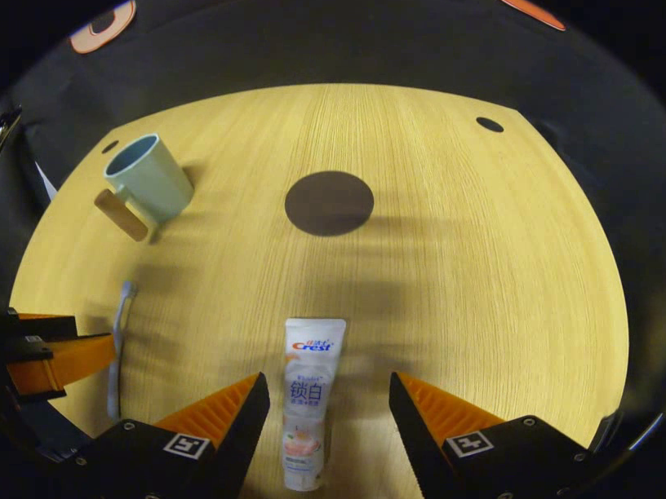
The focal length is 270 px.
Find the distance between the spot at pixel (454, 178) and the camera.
About 274mm.
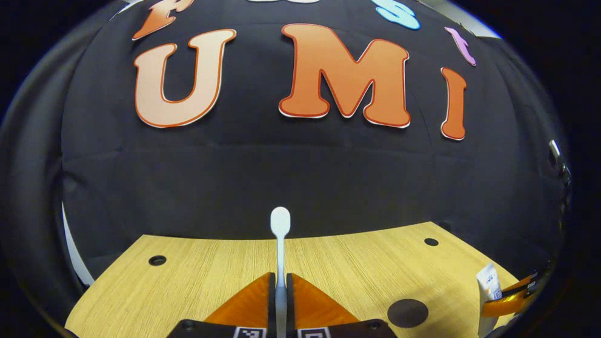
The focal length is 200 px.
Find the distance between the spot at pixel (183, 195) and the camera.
About 474mm.
